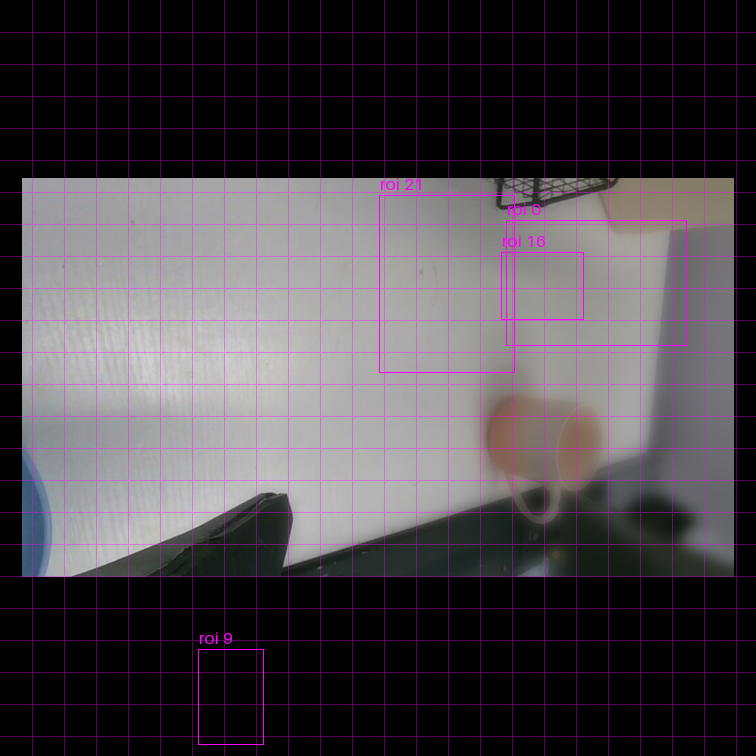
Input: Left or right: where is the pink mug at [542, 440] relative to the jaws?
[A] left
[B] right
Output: [B]
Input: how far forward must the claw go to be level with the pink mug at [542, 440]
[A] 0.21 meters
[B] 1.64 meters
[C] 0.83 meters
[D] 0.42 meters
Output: [A]
